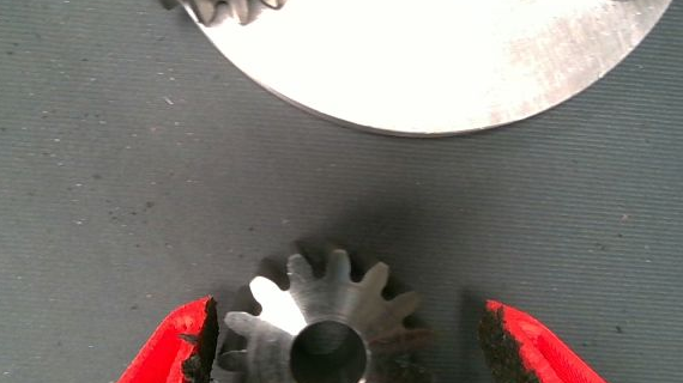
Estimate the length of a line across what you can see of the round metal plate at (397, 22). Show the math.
Physical span ≈ 10.4 cm
Edges: (218, 22), (656, 22)
Span in pixels = 656 - 218 = 438 px
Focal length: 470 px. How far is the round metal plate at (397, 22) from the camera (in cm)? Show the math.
Distance = focal length * physical span / span in pixels = 470 * 10.4 / 438 = 11.2 cm
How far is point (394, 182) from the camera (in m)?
0.116
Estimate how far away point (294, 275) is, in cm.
9.1
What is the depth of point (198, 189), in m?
0.114
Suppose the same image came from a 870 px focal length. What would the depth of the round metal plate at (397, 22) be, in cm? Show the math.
Distance = focal length * physical span / span in pixels = 870 * 10.4 / 438 = 20.7 cm
